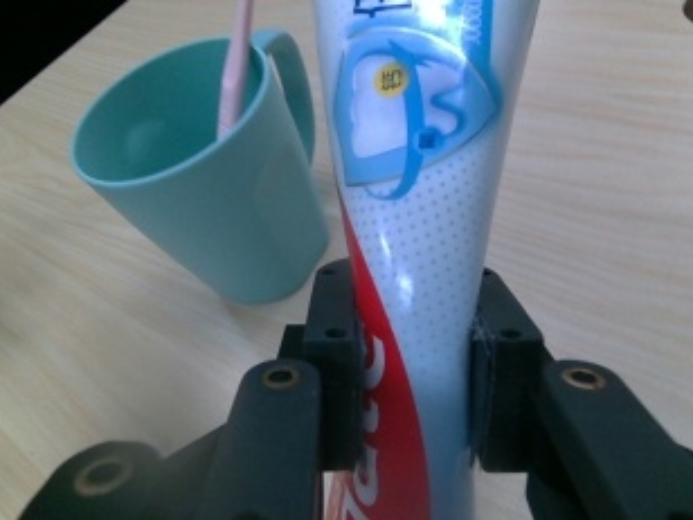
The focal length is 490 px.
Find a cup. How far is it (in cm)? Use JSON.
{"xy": [214, 196], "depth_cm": 18.0}
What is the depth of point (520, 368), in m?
0.077
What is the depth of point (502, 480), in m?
0.178
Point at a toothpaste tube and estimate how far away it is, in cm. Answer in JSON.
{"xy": [421, 57], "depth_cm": 6.7}
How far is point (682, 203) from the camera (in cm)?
22.1
